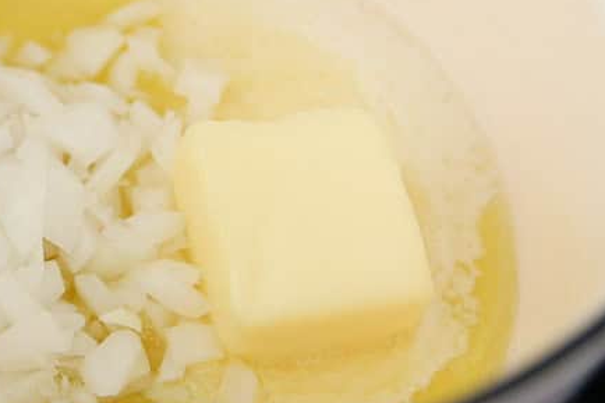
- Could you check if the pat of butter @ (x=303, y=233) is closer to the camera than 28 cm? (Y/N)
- N
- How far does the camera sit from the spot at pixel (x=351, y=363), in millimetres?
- ~411 mm
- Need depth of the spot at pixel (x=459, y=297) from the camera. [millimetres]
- ~424 mm
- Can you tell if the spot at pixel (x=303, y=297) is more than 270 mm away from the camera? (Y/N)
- Y
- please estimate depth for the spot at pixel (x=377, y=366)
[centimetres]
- ~41.1 cm
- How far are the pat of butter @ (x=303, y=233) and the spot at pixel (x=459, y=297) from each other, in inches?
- ~1.7 in
